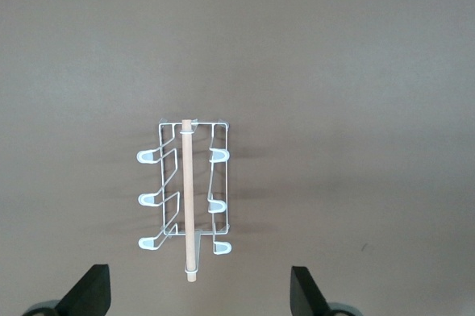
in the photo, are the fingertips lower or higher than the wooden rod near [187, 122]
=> lower
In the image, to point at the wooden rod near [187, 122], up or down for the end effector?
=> up
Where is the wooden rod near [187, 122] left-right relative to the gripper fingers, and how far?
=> left: 35 millimeters
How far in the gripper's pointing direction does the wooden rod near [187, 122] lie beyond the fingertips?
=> 285 millimeters
